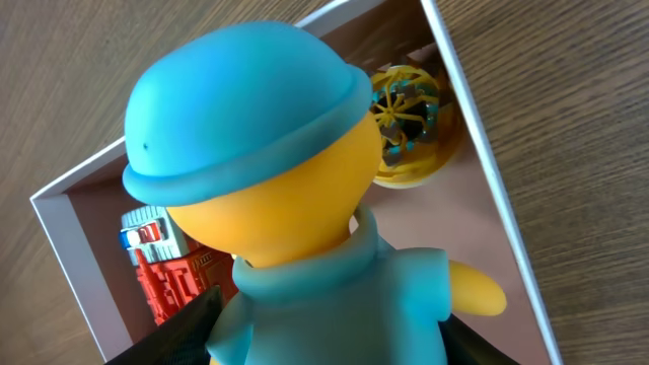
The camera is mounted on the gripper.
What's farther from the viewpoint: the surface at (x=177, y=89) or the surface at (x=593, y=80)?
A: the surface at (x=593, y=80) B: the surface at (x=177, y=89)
A
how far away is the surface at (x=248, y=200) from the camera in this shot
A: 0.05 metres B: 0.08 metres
B
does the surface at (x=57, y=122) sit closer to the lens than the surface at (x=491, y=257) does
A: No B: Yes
A
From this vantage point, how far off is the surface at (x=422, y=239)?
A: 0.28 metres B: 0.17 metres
B
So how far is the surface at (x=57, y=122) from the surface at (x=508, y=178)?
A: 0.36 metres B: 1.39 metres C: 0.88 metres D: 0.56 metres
A
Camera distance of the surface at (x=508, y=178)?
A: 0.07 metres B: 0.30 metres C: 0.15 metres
C
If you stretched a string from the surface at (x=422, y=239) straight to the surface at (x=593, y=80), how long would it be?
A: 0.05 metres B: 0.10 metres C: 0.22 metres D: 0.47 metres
B
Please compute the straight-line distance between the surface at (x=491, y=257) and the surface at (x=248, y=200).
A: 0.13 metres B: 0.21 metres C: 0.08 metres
A
